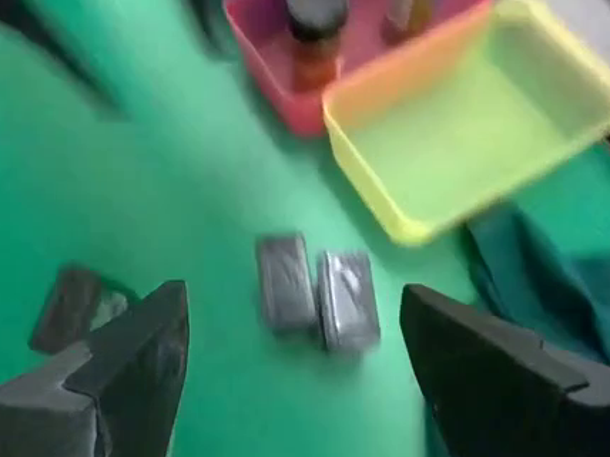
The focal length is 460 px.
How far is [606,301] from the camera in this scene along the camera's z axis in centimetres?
32.1

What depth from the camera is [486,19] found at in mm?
376

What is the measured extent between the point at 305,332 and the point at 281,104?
7.23 inches

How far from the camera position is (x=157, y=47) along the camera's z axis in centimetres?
44.6

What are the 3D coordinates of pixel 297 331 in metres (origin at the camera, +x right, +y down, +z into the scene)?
(-0.006, 0.066, 0.299)

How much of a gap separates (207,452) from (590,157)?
374 millimetres

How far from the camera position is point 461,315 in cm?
8.9

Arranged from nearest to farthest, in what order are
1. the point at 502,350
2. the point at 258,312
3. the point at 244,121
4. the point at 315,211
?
the point at 502,350 → the point at 258,312 → the point at 315,211 → the point at 244,121

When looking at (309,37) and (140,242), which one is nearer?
(309,37)

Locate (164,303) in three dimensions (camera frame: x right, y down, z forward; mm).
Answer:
(-28, 15, 89)

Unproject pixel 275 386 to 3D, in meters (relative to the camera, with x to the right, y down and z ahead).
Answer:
(-0.022, 0.115, 0.338)

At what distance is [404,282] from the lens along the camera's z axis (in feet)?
1.191

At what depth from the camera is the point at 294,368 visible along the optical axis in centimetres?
34.2

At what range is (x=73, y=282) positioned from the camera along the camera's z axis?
0.925ft

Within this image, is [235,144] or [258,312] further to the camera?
[235,144]

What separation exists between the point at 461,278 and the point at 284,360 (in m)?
0.147

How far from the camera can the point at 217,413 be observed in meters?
0.332

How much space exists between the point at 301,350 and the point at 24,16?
0.271 metres

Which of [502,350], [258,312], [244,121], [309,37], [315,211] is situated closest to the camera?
[502,350]

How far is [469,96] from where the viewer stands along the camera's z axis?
0.413m

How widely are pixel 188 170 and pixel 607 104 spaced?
1.060 ft

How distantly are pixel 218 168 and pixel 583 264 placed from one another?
28.5 cm
